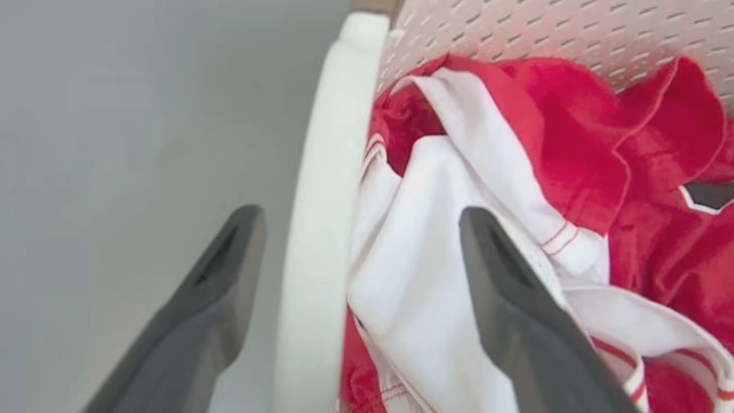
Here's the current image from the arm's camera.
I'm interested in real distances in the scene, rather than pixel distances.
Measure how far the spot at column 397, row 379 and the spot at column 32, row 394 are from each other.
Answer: ~15.1 centimetres
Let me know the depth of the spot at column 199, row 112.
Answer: ~21.1 centimetres
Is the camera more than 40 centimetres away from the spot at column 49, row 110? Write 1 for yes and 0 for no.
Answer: 0
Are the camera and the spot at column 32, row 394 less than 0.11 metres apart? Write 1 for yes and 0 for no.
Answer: 0
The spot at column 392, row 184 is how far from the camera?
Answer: ~16.7 centimetres
